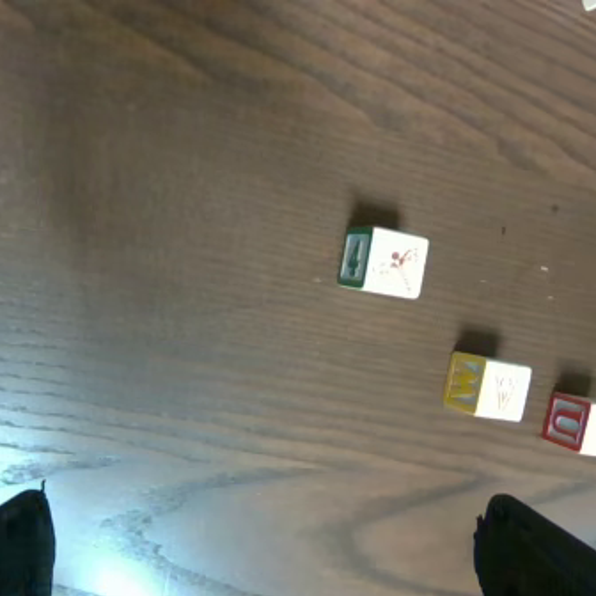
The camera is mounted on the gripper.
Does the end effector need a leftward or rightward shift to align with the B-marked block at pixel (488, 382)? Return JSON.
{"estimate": "right"}
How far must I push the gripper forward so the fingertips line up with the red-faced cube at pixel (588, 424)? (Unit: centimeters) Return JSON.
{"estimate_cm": 19.2}
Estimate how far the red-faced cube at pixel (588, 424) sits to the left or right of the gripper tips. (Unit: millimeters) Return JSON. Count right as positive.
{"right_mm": 180}
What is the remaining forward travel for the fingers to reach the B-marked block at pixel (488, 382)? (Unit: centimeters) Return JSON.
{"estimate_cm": 18.2}
